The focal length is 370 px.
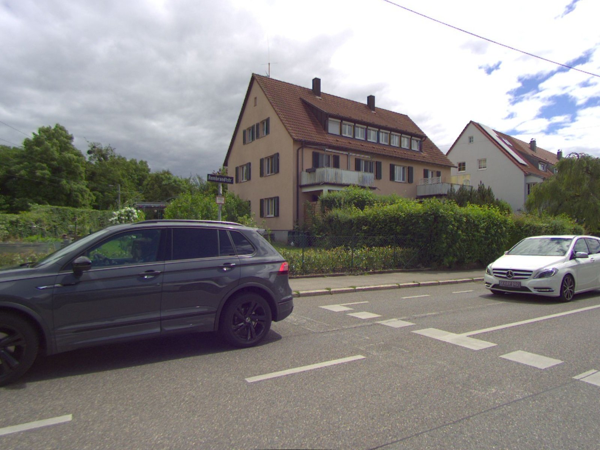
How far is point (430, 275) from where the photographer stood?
41.8 feet

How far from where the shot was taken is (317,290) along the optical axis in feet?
31.8

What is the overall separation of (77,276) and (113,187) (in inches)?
3222

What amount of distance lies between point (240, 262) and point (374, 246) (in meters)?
10.0

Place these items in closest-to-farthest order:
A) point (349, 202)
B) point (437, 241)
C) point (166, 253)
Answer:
point (166, 253)
point (437, 241)
point (349, 202)

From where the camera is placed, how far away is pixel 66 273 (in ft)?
12.8

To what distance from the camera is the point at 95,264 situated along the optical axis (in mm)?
3895

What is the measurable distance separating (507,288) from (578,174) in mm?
23652

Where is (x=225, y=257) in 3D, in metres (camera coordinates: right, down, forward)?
(-0.97, 0.40, 4.79)

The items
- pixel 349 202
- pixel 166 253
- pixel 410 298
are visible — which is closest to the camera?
pixel 166 253

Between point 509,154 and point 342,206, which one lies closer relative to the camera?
point 342,206

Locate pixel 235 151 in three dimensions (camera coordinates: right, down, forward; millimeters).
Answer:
(-5364, -5842, 30648)

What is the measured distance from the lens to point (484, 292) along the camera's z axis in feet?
31.0

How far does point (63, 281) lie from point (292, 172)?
2049 cm

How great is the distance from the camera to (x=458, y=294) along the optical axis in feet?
29.8

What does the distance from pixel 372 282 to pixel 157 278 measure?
295 inches

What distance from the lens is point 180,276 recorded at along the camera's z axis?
438 cm

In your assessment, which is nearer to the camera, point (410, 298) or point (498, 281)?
point (410, 298)

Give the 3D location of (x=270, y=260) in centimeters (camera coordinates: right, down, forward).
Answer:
(-41, 48, 518)

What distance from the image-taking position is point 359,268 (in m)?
13.2

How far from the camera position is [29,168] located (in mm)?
59792

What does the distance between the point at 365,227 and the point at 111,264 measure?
544 inches

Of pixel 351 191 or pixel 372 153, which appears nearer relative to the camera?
pixel 351 191
